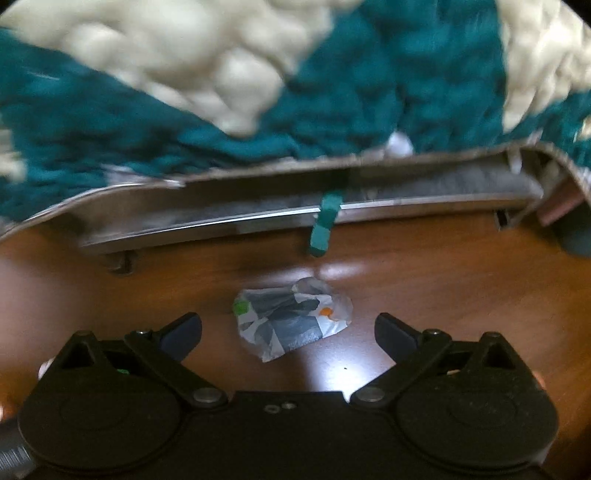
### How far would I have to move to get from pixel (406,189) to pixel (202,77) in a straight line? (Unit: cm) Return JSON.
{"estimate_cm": 20.2}

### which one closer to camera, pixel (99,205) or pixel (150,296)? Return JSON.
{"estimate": "pixel (99,205)"}

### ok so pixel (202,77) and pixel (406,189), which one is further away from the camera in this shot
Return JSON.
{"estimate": "pixel (406,189)"}

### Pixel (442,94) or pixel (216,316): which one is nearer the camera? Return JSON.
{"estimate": "pixel (442,94)"}

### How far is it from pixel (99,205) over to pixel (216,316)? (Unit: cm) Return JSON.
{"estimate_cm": 18.4}

